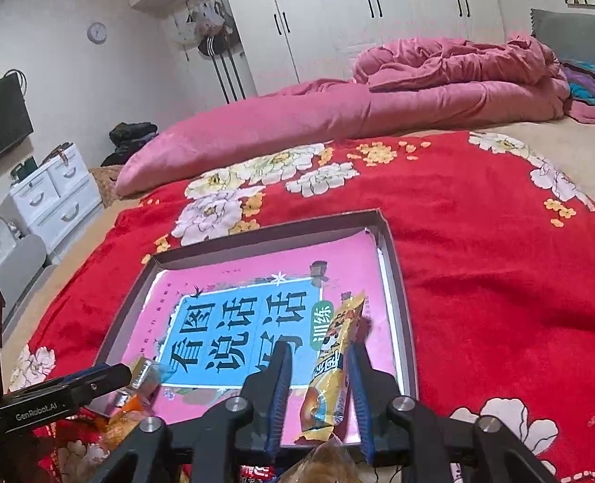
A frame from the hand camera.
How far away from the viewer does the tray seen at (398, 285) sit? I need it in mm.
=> It's roughly 214mm from the lens.
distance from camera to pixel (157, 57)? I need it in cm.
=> Roughly 238cm from the viewpoint.
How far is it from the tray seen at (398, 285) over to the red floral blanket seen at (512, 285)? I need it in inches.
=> About 4in, straight-line.
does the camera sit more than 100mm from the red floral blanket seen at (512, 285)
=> Yes
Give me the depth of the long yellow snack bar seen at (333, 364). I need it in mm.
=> It's roughly 168mm from the lens.
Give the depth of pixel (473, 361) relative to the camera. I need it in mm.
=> 161mm or so.
